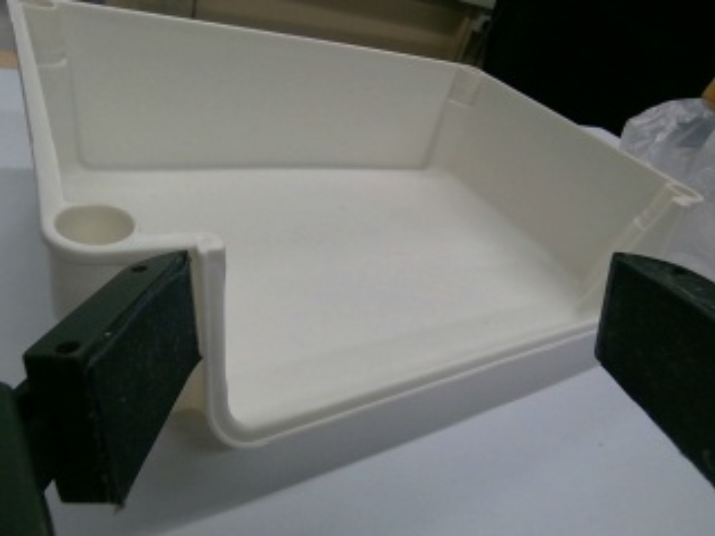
3D distance between the point at 153,21 and the point at 367,472 (centimeters): 23.4
depth at the point at 153,21 (centimeters): 24.1
the point at 673,465 distance to camera (centimeters): 21.0
